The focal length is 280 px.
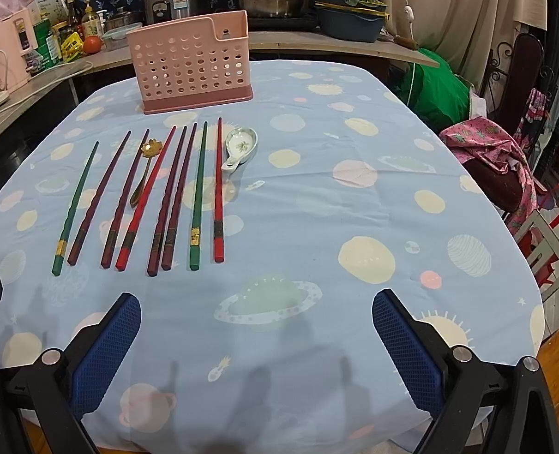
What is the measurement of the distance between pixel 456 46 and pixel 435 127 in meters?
0.554

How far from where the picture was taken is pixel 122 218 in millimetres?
251

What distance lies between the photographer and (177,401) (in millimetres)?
145

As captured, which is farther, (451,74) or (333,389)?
(451,74)

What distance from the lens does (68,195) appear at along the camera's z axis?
27.3cm

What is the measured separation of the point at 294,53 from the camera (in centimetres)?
66.9

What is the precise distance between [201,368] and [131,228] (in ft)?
0.474

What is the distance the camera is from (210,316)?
18.8cm

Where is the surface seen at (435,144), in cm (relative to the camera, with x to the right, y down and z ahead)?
(22.3, -11.4, 35.1)

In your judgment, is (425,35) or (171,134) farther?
(425,35)

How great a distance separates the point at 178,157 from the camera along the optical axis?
314 millimetres

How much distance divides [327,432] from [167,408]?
97 millimetres

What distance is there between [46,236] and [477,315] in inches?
16.24

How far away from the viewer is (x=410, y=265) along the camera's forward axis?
218 millimetres

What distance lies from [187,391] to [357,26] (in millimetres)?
922

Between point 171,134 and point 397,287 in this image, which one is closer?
point 397,287

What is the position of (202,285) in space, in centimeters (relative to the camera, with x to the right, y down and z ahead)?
(-5.7, 4.4, 20.5)

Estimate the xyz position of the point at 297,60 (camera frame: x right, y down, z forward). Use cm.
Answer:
(4.9, -40.5, 61.2)

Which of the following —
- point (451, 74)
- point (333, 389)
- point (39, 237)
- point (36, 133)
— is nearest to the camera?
point (333, 389)

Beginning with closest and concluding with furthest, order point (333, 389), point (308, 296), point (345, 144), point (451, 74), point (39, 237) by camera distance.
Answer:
point (333, 389) → point (308, 296) → point (39, 237) → point (345, 144) → point (451, 74)

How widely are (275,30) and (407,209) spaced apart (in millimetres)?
826

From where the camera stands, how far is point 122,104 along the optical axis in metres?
0.453

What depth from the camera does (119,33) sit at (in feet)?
2.235
